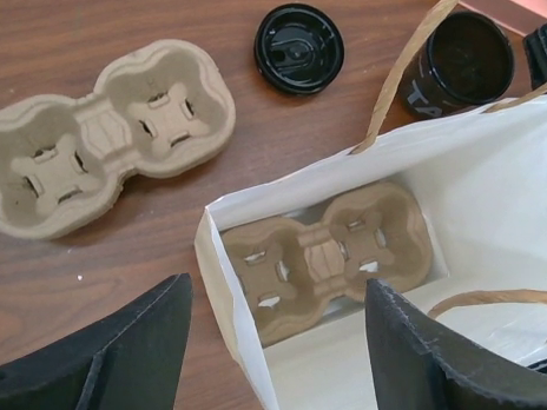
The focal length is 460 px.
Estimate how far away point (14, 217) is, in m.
0.35
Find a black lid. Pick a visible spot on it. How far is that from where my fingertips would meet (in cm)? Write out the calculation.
Where the fingertips would meet: pixel (276, 287), depth ≈ 14.8 cm
Black lid: pixel (298, 41), depth ≈ 46.5 cm
Ahead = object depth - fingertip depth = 46.5 - 14.8 = 31.7 cm
Right of the fingertips ≈ 0.5 cm
Down from the fingertips ≈ -19.6 cm
Distance = √(ahead² + right² + down²) = √(31.7² + 0.5² + (-19.6)²) = 37.3 cm
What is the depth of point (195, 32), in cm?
46.4
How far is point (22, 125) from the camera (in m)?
0.36
